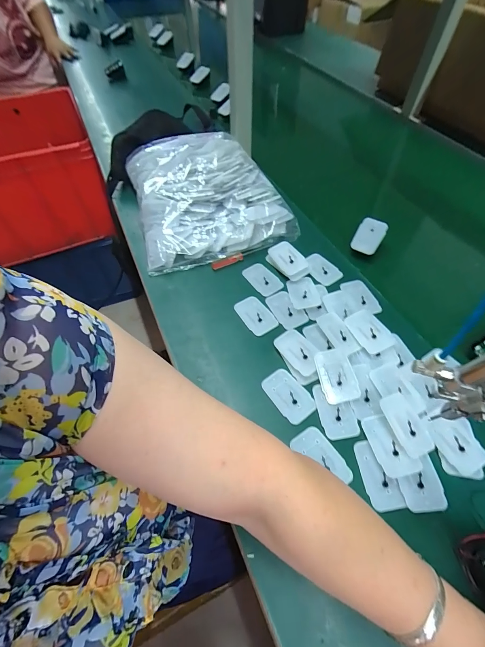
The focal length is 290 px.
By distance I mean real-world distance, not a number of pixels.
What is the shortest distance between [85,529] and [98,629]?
0.281 feet

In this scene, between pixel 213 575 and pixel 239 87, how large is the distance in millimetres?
1138

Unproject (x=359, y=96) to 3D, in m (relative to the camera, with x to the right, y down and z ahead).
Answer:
(0.419, -0.815, 1.044)

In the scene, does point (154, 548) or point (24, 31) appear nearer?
point (154, 548)

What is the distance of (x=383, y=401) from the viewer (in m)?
0.354

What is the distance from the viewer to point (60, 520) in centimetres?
16.5

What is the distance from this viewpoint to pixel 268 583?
11.10 inches

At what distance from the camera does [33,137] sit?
40.97 inches

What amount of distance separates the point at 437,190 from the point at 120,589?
1298mm

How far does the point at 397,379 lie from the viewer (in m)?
0.378

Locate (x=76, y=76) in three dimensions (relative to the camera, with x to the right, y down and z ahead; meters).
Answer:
(-0.627, -0.933, 1.099)

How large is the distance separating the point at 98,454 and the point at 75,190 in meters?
1.115

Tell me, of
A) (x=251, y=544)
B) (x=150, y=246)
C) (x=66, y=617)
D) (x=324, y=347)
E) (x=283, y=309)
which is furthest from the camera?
(x=150, y=246)

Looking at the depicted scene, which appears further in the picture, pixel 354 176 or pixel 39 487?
pixel 354 176

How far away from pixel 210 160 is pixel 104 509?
1.875 ft

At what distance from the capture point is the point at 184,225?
523 mm

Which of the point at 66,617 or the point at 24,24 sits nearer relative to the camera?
the point at 66,617

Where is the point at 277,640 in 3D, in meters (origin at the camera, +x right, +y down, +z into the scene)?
(0.031, 0.281, 0.258)

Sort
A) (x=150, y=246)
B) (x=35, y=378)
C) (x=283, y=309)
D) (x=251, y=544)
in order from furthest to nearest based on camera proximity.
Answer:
(x=150, y=246)
(x=283, y=309)
(x=251, y=544)
(x=35, y=378)

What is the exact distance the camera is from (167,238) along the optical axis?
0.494 meters

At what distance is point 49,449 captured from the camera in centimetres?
15.6

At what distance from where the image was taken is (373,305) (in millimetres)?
460

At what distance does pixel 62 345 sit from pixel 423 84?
3.483 ft
